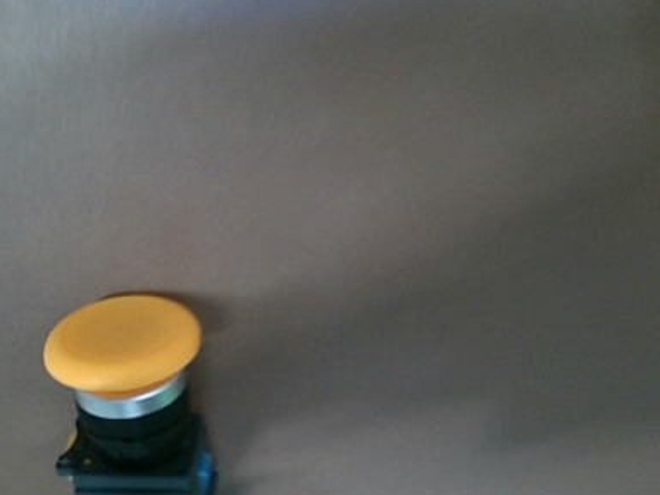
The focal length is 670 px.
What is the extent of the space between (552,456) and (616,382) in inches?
1.14

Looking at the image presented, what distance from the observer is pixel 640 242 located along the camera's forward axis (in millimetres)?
177

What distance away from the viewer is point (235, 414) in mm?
191

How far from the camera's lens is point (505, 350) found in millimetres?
186

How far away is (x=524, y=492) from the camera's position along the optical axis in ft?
0.67

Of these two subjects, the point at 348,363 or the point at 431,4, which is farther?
the point at 348,363

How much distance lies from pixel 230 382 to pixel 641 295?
0.11 meters

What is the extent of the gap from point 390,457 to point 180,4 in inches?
5.38

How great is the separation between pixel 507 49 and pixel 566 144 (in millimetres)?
27

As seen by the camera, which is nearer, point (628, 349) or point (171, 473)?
point (171, 473)

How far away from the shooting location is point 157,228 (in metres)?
0.17

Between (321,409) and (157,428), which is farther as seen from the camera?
(321,409)

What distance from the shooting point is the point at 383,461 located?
0.20m

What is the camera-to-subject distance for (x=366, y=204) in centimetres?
17.0

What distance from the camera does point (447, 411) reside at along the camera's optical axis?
193 mm

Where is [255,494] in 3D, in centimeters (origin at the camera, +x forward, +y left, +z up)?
(20.1, 2.3, -7.7)

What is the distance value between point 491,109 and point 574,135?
0.83 inches

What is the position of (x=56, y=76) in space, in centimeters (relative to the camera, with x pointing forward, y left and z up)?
(15.6, 6.5, 4.1)

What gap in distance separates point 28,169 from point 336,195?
0.08 metres

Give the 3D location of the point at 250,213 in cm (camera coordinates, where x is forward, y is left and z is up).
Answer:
(17.0, 2.0, 0.9)

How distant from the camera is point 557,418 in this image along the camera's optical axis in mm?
194
